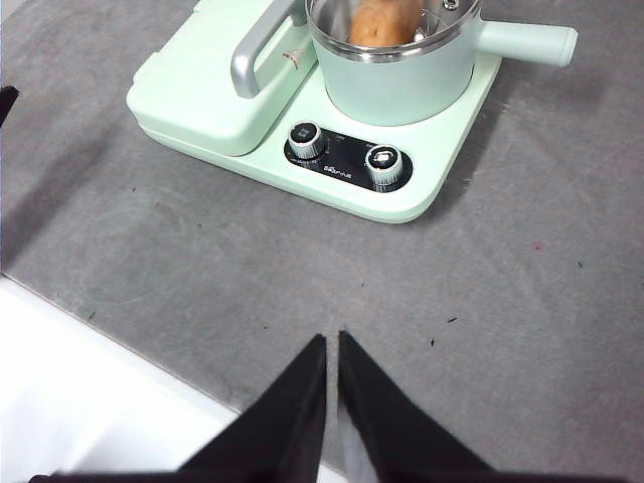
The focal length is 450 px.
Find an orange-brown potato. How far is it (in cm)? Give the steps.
Pixel: (383, 22)
Edge pixels: (352, 23), (419, 23)
Size in pixels = 419 - 352 = 67 px
True size ≈ 6.1 cm
Depth = focal length * true size / size in pixels = 450 * 6.1 / 67 = 41.0 cm
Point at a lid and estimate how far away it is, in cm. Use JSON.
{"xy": [184, 100], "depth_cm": 47.2}
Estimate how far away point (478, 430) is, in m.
0.358
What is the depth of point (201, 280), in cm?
47.1
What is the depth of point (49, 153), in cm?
60.8
